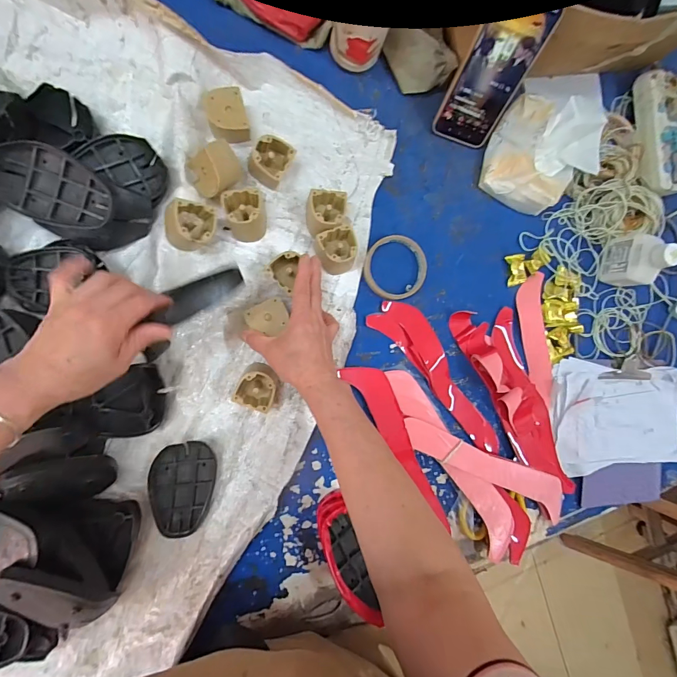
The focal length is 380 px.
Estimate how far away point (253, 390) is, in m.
0.455
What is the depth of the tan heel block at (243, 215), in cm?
46.6
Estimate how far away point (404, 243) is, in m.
0.512
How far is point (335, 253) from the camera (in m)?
0.468
